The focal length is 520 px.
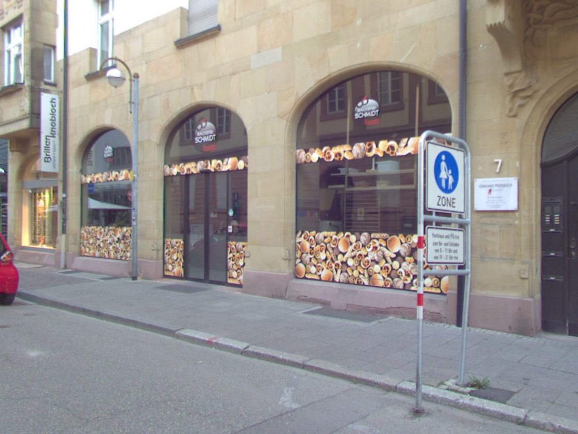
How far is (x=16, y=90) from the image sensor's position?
15.5 meters

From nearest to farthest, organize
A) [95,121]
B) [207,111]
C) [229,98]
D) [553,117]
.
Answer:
[553,117]
[229,98]
[207,111]
[95,121]

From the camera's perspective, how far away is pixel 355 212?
22.4 m

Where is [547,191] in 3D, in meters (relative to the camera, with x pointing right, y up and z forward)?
(3.26, 0.31, 6.53)

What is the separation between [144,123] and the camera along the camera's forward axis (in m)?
12.2

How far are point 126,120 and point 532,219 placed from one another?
9702 mm

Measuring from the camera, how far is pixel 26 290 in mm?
11046

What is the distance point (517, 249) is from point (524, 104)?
5.63ft

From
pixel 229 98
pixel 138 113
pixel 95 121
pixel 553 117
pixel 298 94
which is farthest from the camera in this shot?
pixel 95 121

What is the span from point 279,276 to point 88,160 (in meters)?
8.46

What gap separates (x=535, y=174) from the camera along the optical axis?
627cm

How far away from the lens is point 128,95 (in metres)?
12.7

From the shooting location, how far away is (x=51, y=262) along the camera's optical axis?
15596 millimetres

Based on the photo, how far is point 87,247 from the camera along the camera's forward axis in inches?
572

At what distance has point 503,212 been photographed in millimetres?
6536

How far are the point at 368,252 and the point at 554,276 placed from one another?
2.71m

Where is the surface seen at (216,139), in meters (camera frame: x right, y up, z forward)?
(-1.49, 1.54, 10.74)

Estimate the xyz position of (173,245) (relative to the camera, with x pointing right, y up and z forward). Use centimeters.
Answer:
(-257, -62, 1177)

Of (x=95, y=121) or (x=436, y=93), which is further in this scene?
(x=95, y=121)

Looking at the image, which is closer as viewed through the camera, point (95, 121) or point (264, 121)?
point (264, 121)

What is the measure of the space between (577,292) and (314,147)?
495 cm

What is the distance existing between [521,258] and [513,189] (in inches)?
32.9
